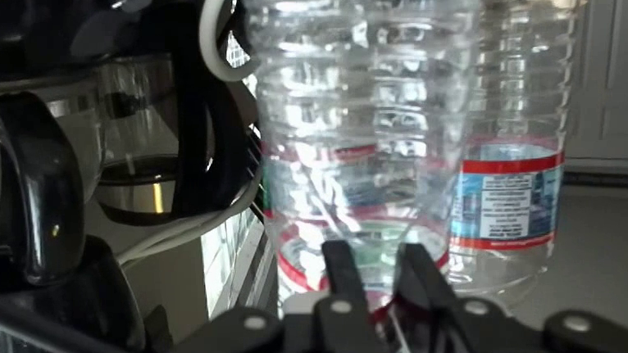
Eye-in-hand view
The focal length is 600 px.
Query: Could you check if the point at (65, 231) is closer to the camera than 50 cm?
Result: yes
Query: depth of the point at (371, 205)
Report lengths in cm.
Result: approx. 17.3 cm
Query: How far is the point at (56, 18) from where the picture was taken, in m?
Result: approx. 0.264 m
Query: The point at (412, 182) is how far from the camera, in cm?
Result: approx. 17.3 cm
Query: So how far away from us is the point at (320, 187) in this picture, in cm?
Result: approx. 17.6 cm
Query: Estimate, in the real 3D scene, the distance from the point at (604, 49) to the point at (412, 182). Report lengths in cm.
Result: approx. 407.3 cm
